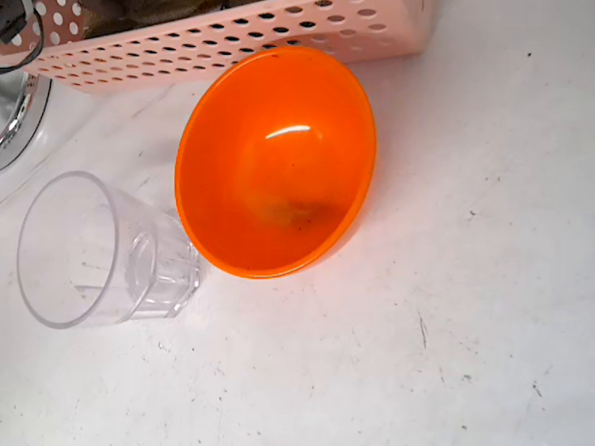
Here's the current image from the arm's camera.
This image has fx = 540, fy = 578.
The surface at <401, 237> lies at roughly 11.9 in from the camera.
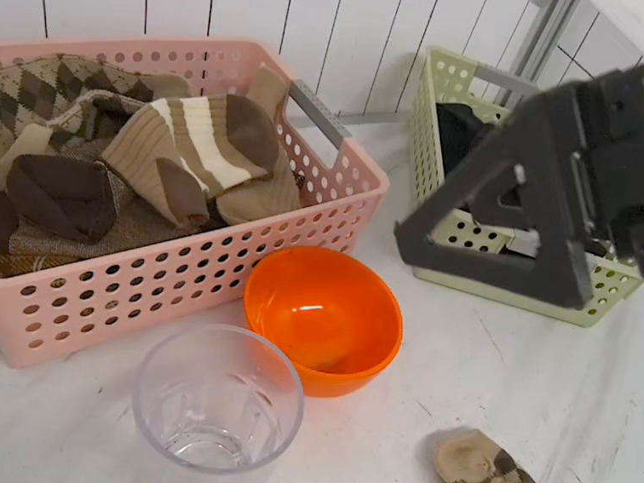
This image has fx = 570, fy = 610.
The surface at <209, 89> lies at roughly 22.0 in from the camera.
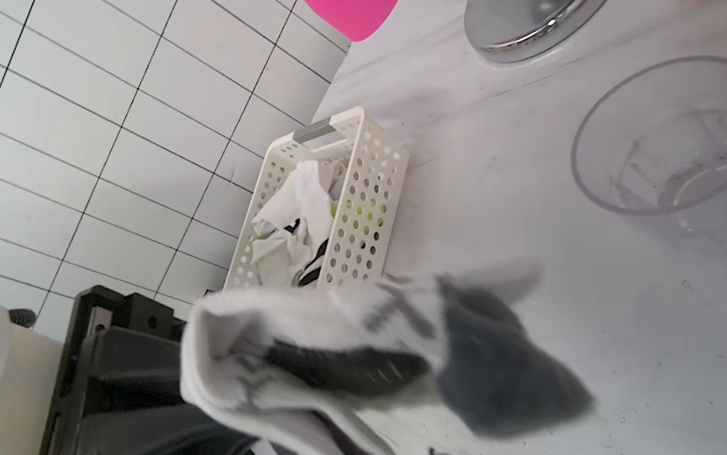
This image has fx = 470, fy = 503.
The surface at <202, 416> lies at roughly 6.0 in from the camera.
